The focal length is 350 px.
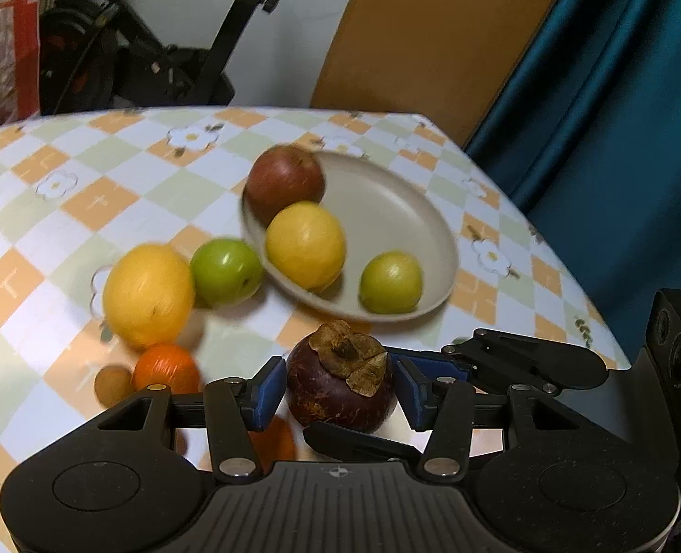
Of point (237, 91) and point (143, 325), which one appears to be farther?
point (237, 91)

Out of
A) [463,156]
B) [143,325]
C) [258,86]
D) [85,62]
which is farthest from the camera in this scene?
[258,86]

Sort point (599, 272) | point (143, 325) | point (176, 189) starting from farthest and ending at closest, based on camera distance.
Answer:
point (599, 272)
point (176, 189)
point (143, 325)

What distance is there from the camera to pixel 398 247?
31.0 centimetres

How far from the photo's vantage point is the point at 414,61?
0.503m

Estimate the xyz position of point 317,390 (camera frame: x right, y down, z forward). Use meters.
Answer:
(-0.009, 0.045, 0.133)

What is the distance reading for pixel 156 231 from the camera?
0.784ft

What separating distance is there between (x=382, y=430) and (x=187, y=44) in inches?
50.50

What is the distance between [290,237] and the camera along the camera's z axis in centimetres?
21.4

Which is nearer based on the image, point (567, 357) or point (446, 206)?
point (567, 357)

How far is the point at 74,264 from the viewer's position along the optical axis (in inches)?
7.68

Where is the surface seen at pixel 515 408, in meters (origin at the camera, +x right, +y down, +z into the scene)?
(0.046, 0.035, 0.078)

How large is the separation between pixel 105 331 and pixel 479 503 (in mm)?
216

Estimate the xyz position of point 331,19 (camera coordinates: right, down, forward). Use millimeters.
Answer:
(-27, -834, 897)

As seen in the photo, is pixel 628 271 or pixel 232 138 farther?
pixel 628 271

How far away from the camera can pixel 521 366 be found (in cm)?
16.9

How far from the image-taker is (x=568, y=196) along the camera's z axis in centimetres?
45.6

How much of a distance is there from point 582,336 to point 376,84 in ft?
1.684

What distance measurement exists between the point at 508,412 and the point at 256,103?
50.46 inches

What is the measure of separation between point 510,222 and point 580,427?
1.407 ft

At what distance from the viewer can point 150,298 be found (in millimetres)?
156

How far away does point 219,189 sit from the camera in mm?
290

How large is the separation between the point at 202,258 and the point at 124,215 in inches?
4.16
